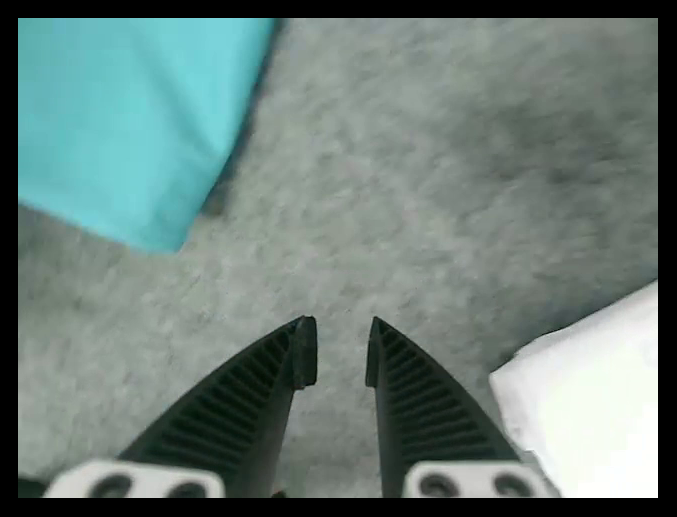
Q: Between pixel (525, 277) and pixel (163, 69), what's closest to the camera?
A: pixel (163, 69)
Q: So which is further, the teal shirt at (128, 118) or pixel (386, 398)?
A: the teal shirt at (128, 118)
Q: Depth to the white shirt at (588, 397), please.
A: 0.22 meters
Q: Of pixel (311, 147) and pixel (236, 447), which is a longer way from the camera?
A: pixel (311, 147)
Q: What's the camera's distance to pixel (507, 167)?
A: 0.21 meters
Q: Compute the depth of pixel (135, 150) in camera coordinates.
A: 0.20 meters
